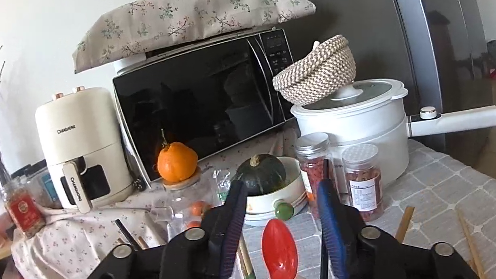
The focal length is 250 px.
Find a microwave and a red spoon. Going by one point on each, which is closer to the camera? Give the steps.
Microwave: at (200, 105), depth ≈ 54.2 cm
Red spoon: at (279, 255), depth ≈ 13.4 cm
Depths: 13.4 < 54.2
Answer: red spoon
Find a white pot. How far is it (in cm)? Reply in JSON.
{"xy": [355, 121], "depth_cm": 39.9}
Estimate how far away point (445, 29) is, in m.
0.552
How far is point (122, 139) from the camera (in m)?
0.553
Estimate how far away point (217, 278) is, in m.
0.063
